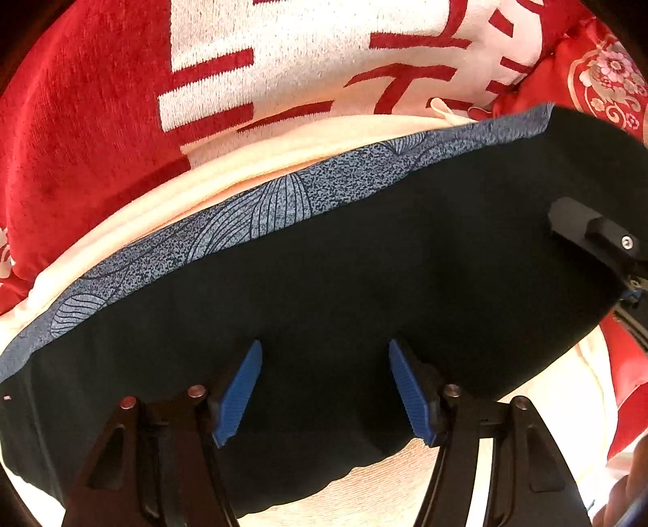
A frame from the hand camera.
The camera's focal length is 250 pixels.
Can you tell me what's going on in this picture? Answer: Dark gripper jaws with blue pads are positioned over a piece of black cloth with a patterned grey-blue edge, which lies among cream and red fabrics.
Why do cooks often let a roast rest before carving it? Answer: Resting lets the juices settle, so less of them run out when the meat is cut.
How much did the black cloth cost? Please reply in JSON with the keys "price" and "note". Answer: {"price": null, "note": "The photo doesn't show what the cloth cost."}
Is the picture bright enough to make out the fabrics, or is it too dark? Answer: Bright enough to see clearly
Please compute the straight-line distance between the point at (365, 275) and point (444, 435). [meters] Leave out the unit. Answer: 0.10
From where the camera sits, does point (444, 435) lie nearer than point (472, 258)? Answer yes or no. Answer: yes
